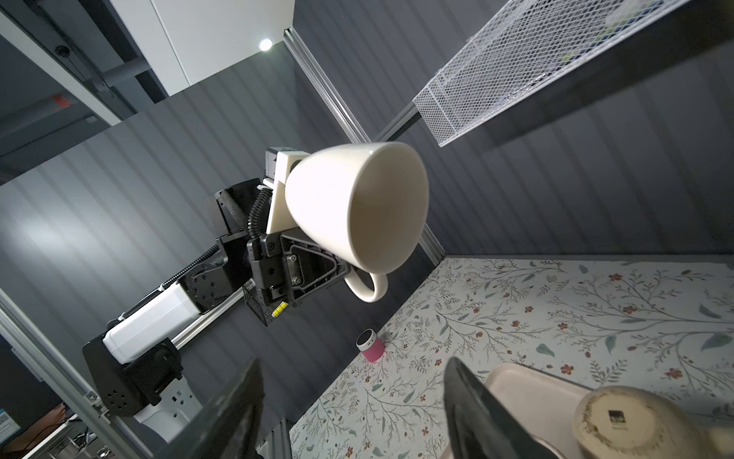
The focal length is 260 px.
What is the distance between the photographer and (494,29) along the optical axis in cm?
37.0

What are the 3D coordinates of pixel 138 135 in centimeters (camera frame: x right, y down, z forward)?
(-59.2, -22.8, 70.0)

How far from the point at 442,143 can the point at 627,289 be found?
37.4cm

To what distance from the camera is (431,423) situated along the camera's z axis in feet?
1.496

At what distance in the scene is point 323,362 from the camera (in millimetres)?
829

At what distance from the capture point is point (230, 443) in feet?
0.240

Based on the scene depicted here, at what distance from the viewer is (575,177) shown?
18.77 inches

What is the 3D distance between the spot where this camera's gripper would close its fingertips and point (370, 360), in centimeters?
68.7

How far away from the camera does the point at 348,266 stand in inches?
7.89

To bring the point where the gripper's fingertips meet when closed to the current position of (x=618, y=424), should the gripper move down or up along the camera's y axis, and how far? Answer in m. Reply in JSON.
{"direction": "down", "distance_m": 0.116}

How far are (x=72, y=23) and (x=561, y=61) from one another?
8.452 feet

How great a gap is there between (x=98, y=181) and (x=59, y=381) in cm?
44.5

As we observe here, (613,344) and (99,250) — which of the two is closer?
(613,344)

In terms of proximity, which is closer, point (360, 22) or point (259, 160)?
point (360, 22)

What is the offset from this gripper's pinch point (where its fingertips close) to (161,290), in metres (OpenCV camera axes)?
(-0.259, 0.031, 0.246)

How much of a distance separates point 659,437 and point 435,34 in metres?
0.608

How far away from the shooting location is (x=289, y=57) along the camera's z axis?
875 mm

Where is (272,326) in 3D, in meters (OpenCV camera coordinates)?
(-0.256, 0.289, 0.789)

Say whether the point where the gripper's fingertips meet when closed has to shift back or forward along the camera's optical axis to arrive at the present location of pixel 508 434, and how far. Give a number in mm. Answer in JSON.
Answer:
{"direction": "back", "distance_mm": 34}

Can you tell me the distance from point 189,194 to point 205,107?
0.818ft

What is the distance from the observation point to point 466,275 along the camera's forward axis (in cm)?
73.8

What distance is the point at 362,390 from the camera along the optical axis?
0.643m

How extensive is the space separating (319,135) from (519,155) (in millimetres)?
610

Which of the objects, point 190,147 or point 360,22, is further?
point 190,147

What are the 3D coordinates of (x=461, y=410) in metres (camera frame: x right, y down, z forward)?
(0.033, 0.054, 0.081)
